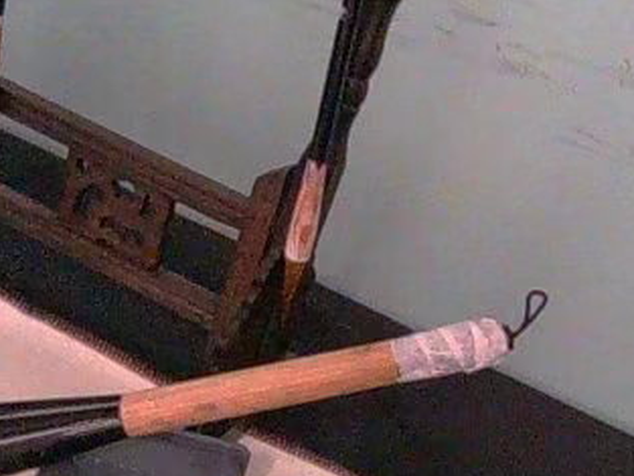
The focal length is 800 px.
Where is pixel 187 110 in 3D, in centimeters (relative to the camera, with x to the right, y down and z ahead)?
(-7.7, -7.7, 50.8)

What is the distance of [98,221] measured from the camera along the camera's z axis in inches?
13.63

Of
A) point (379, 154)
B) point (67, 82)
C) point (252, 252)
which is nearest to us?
point (252, 252)

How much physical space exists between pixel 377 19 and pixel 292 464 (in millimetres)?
189

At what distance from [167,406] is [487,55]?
0.877 ft

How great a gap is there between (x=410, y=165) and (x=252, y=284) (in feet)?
0.59

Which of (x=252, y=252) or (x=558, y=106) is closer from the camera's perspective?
(x=252, y=252)

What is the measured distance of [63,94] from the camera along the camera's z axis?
0.54 meters

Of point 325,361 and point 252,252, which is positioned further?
point 252,252

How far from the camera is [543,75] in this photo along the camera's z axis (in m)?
0.41

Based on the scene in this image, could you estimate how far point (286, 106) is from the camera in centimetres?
47.8

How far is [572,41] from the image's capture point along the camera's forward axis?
15.70 inches

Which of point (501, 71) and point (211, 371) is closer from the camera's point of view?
point (211, 371)

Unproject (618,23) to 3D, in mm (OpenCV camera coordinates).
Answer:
(151, -108, 387)

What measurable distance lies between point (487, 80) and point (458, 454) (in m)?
0.20

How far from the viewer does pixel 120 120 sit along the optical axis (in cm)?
53.0

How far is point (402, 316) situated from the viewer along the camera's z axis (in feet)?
1.60

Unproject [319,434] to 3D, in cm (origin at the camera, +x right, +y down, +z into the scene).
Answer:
(0.2, 9.1, 37.1)

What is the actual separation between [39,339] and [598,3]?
311 mm

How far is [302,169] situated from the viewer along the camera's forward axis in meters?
0.29

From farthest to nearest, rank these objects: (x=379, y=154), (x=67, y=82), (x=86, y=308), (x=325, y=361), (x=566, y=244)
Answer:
(x=67, y=82) > (x=379, y=154) > (x=566, y=244) > (x=86, y=308) > (x=325, y=361)

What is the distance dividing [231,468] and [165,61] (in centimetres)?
30.3

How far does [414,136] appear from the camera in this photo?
1.480 feet
